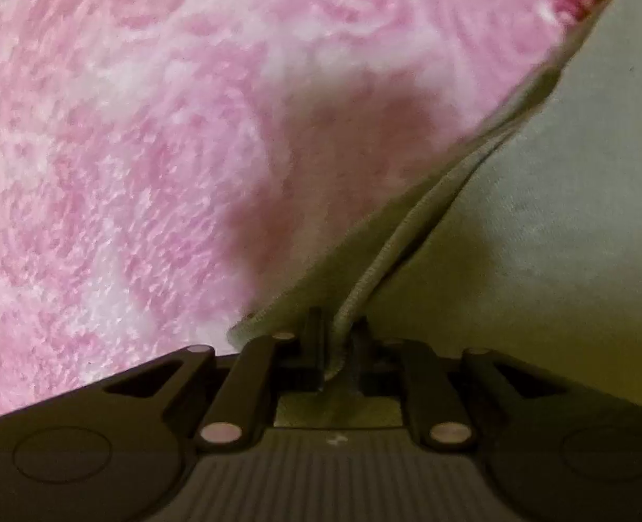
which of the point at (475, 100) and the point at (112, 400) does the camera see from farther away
the point at (475, 100)
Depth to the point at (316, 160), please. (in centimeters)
18.7 cm
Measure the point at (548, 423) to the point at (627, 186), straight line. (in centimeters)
17.7 cm
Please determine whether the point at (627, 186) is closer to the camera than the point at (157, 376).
no
